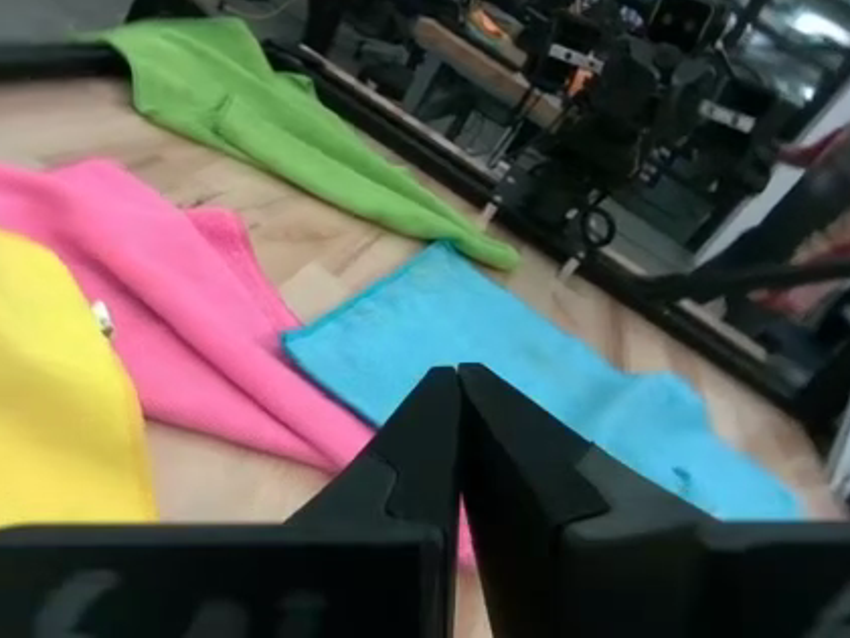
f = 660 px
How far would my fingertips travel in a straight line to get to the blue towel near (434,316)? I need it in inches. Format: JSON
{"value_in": 14.4}
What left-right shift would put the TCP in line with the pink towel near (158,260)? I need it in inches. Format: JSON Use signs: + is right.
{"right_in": -5.0}
